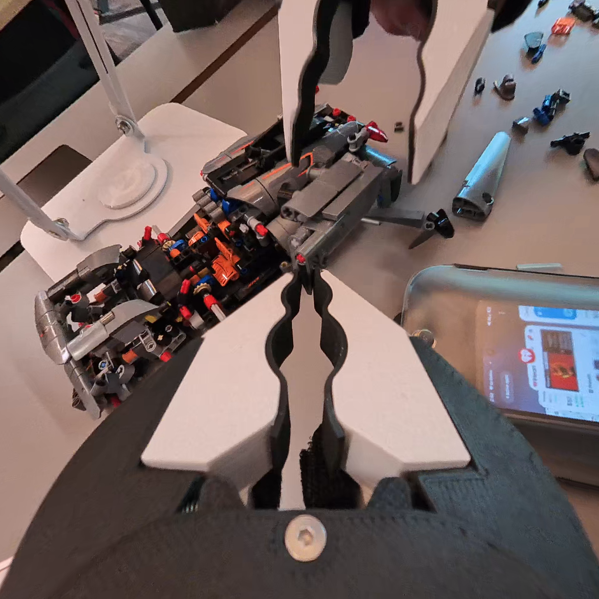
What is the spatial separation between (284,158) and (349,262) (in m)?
0.08

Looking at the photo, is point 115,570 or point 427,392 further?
point 427,392

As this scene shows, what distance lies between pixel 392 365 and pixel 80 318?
245mm

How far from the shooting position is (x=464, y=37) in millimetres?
128

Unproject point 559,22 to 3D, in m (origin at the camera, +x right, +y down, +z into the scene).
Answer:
(0.224, -0.238, 0.287)

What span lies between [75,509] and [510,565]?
0.07 meters

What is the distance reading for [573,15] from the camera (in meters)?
0.30

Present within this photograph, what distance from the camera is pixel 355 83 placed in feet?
1.09

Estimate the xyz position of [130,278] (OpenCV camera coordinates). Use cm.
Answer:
(-12.4, -1.5, 24.6)

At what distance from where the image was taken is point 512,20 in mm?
163

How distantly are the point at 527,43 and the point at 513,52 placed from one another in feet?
0.04

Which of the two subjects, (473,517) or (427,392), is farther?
(427,392)

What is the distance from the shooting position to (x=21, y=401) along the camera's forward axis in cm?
26.4

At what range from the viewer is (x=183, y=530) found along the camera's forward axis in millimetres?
50

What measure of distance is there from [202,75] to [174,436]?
46.7cm

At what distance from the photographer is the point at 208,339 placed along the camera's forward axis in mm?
95

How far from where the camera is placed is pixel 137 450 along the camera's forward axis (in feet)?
0.21

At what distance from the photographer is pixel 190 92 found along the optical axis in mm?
405

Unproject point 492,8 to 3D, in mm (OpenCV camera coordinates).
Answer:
(72, -108, 124)
